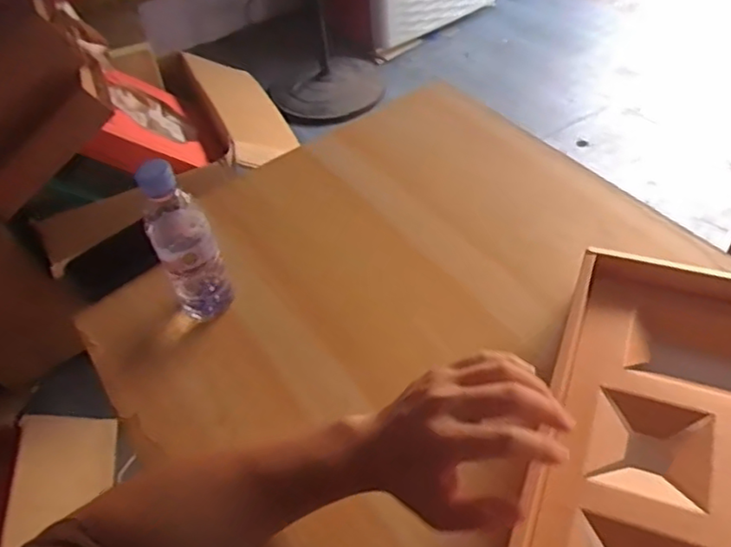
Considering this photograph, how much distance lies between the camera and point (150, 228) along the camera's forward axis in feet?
2.023

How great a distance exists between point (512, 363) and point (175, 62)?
157.4 centimetres

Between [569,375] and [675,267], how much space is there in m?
0.159

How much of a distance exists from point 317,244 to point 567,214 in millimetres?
322

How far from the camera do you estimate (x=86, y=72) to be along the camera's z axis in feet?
4.389

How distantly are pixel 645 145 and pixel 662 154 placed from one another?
2.40 inches

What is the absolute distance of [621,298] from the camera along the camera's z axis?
2.000 feet

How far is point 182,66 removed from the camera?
171.1 cm

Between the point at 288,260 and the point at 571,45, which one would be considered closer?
the point at 288,260

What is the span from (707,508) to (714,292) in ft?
0.710

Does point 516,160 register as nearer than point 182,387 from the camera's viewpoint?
No

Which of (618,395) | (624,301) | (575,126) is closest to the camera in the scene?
(618,395)

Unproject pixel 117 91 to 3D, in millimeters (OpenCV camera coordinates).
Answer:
(-551, -405, 1411)

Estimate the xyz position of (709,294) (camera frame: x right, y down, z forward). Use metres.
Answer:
(0.320, 0.020, 0.591)

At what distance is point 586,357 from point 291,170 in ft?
1.451

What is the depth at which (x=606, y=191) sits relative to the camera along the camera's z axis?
30.35 inches

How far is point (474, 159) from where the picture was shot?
0.821m

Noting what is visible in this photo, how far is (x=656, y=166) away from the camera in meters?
1.984

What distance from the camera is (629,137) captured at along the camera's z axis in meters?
2.084

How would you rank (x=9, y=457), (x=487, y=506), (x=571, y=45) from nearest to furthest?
1. (x=487, y=506)
2. (x=9, y=457)
3. (x=571, y=45)

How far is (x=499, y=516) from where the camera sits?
40.2cm

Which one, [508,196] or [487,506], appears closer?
[487,506]

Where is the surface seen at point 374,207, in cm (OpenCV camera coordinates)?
(1.2, -8.8, 84.4)
